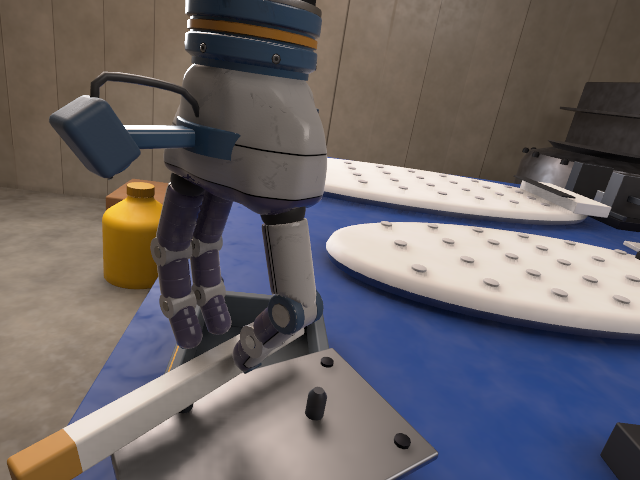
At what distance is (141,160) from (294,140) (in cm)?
304.6

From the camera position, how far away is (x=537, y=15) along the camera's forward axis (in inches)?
110.23

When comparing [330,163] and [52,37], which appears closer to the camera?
[330,163]

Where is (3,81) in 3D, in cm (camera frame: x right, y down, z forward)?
(-202.2, -101.3, 265.7)

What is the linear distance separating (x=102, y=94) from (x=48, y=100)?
1.142 feet

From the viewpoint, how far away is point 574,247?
2.495 feet

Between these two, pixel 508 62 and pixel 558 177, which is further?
pixel 508 62

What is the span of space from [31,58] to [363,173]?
263.5 cm

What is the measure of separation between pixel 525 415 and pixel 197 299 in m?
0.296

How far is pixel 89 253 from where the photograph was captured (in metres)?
2.165

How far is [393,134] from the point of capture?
3001 mm

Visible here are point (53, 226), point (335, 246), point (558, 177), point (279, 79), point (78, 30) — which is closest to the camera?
point (279, 79)

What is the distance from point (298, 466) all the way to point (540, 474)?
0.197 m

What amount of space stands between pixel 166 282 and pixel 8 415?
1.301m

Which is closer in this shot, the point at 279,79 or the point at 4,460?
the point at 279,79

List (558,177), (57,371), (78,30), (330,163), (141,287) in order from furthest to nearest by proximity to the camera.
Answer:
(78,30) → (558,177) → (141,287) → (57,371) → (330,163)

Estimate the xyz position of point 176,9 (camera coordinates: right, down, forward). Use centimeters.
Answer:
(-89.7, -144.1, 259.9)

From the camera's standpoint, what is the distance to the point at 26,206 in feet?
8.621

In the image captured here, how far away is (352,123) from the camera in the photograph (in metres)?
2.947

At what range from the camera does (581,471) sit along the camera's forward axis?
0.312 m

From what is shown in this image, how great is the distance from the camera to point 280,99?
0.173m

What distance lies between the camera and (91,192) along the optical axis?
9.703 ft

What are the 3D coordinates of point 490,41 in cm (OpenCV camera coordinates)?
(116.1, -135.2, 283.3)
